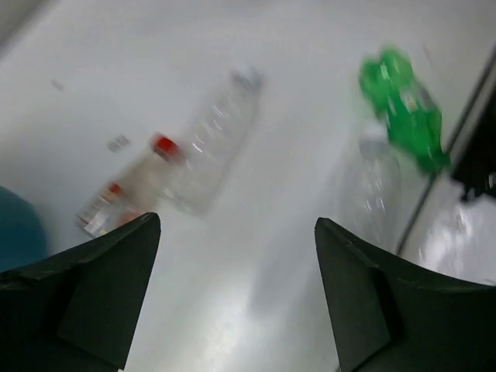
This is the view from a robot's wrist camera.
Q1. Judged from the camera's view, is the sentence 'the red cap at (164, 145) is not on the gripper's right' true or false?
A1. true

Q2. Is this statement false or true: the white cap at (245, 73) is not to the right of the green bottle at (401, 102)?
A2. true

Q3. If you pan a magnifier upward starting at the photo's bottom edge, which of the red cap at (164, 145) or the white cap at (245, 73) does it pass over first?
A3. the red cap

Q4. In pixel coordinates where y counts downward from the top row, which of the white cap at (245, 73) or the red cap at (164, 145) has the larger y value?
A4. the red cap

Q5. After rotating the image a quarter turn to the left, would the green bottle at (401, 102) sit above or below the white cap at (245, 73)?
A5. above

